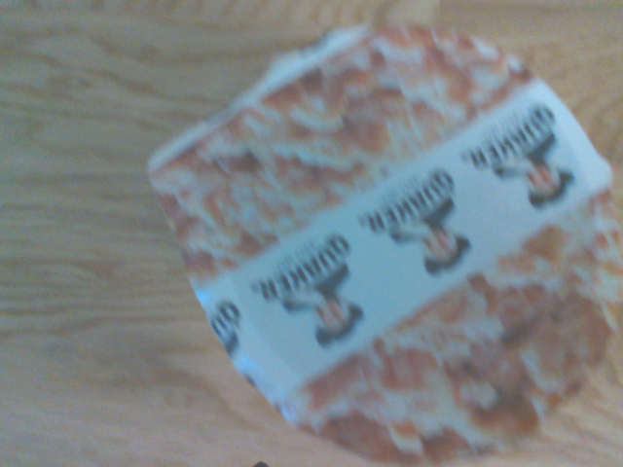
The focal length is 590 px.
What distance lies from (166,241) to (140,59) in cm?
7.1

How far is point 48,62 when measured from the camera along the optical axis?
0.23 meters

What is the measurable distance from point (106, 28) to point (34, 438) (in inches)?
6.09

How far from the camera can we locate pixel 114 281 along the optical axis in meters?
0.22

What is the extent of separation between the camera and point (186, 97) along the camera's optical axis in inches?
8.92

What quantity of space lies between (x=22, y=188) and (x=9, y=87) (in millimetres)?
40

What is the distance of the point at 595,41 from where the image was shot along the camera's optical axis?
0.743 feet

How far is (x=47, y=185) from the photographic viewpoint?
0.22 metres

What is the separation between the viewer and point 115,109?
0.740 ft

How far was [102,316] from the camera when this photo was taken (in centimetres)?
21.8

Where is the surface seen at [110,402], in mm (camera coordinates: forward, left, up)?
(214, 73, -63)

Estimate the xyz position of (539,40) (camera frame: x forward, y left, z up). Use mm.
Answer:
(227, -86, 71)

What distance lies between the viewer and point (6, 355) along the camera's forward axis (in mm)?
215

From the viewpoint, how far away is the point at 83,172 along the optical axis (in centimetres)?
22.4

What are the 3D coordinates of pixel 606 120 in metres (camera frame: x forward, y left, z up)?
(0.217, -0.107, 0.039)

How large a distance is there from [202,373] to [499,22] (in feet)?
0.57
